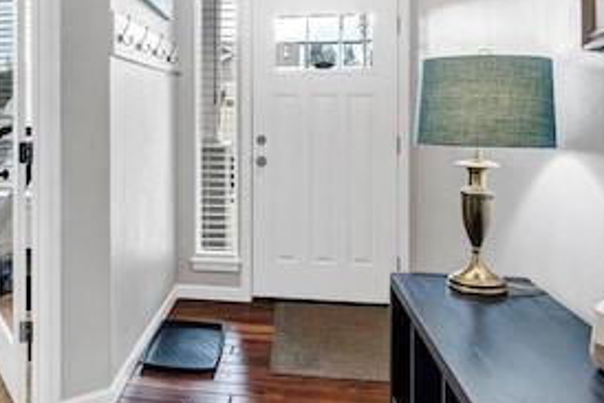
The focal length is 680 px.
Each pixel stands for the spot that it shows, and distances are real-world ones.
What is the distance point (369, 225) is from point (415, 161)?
49cm

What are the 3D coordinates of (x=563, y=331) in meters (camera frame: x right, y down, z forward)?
(0.55, 0.27, 1.74)

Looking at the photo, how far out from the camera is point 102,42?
2.55 meters

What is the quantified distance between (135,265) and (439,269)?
60.1 inches

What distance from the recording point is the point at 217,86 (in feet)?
14.4

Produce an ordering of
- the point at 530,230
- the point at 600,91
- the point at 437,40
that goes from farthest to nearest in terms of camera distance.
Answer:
the point at 437,40, the point at 530,230, the point at 600,91

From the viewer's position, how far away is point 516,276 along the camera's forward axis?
7.70ft

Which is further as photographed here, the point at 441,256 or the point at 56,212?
the point at 441,256

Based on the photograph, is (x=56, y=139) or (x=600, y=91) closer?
(x=600, y=91)

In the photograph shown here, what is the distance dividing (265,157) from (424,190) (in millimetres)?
968

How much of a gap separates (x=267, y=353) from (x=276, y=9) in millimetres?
2095

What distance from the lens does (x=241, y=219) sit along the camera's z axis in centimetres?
445

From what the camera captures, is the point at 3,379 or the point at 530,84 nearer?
the point at 530,84

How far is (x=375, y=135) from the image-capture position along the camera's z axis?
4.39 metres

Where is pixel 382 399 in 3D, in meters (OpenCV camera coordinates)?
(0.30, 0.82, 3.15)

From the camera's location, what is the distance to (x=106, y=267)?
2.68 meters

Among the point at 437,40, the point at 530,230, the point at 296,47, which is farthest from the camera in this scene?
the point at 296,47

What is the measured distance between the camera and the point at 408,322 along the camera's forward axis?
198 centimetres

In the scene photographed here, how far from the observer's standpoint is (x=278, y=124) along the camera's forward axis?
4.36 metres

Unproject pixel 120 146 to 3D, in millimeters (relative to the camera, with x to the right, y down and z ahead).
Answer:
(-795, -236, 2873)

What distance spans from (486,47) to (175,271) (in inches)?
99.0

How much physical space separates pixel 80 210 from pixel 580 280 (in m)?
1.66

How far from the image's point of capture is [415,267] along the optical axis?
174 inches
